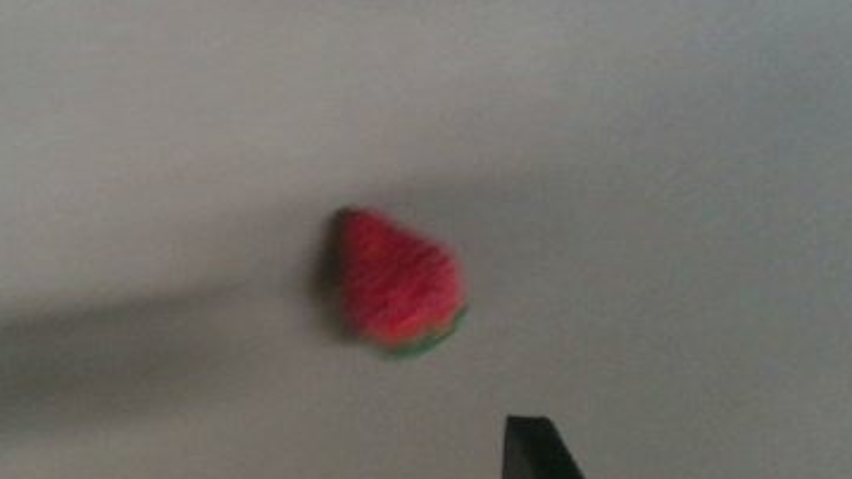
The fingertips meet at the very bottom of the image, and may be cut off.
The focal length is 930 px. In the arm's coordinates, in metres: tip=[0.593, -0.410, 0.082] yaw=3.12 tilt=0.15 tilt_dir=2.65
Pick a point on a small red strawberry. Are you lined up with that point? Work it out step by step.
Small red strawberry: pixel (403, 284)
Going straight down, the gripper lands at: (210, 302)
Offset right in the image ≈ 0.048 m
Offset up in the image ≈ 0.008 m
Image right, in the arm's axes = (cos(yaw), sin(yaw)) = (cos(3.12), sin(3.12)) = (-1.000, 0.022)
Image up, in the arm's axes = (-sin(yaw), cos(yaw)) = (-0.022, -1.000)
Move = offset right * image right + offset up * image up = 0.048 * (-1.000, 0.022) + 0.008 * (-0.022, -1.000) = (-0.048, -0.007) m
New position = tip + move = (0.593, -0.410) + (-0.048, -0.007) = (0.545, -0.417) m
Distance to move = sqrt((-0.048)^2 + (-0.007)^2) = 0.049 m
Lined up (within 0.02 m)? 0.049 >= 0.02, so no
